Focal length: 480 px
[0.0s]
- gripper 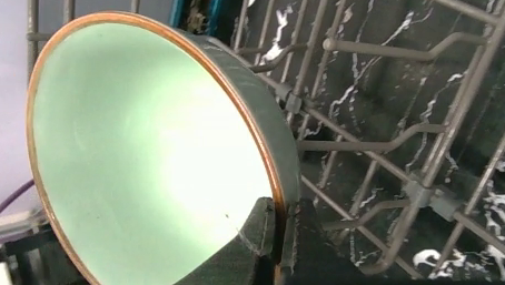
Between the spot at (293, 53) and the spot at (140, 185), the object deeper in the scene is the spot at (293, 53).
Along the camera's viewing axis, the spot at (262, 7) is 0.37 m out.
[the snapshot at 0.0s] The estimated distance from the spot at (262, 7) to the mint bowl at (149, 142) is 0.20 m.
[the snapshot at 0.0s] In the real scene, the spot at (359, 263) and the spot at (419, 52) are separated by 0.15 m, point to point.
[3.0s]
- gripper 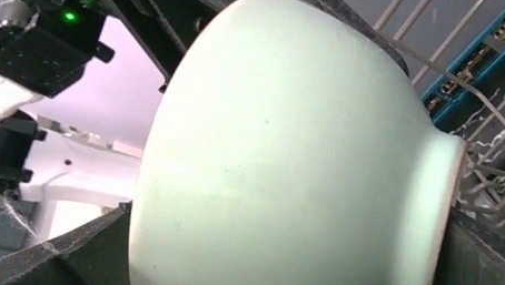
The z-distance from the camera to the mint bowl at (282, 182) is 0.10 m.
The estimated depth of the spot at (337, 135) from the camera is 0.11 m.
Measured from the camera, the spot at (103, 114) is 0.86 m away.
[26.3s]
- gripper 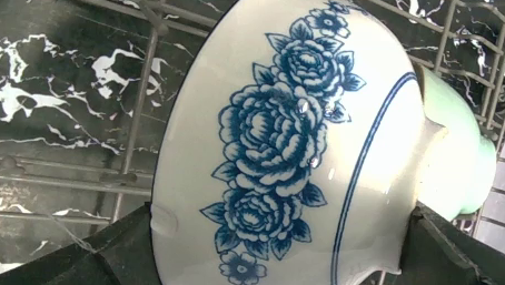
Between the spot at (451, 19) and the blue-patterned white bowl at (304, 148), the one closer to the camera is the blue-patterned white bowl at (304, 148).
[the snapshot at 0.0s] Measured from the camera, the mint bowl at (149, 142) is 0.21 m away.
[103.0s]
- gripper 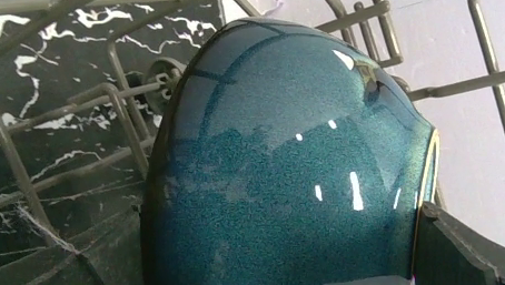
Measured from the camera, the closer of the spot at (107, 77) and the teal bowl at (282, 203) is the teal bowl at (282, 203).
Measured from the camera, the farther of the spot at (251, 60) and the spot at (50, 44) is the spot at (50, 44).
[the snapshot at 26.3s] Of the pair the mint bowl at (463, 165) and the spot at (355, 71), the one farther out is the mint bowl at (463, 165).
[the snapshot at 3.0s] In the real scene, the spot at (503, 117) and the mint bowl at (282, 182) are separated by 0.35 m, point to point.
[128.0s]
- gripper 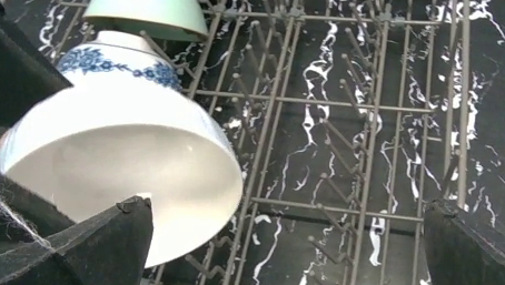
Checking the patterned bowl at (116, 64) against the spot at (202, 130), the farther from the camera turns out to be the patterned bowl at (116, 64).
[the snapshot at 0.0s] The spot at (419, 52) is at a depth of 0.26 m.
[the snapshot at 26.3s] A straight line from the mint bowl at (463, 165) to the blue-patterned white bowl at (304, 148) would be 0.19 m long.
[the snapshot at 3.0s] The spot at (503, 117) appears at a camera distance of 0.38 m.
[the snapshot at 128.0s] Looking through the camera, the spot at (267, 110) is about 0.47 m away.
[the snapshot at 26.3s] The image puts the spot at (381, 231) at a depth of 0.13 m.
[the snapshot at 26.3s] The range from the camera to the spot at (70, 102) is 0.29 m.
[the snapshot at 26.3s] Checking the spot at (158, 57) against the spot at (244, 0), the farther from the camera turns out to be the spot at (158, 57).
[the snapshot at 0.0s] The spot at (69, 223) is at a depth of 0.21 m.
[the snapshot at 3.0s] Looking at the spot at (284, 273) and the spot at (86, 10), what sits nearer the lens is the spot at (284, 273).
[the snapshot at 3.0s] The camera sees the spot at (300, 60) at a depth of 0.11 m.
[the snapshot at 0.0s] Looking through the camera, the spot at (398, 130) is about 0.29 m away.
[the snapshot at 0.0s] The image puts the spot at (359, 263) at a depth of 0.33 m.
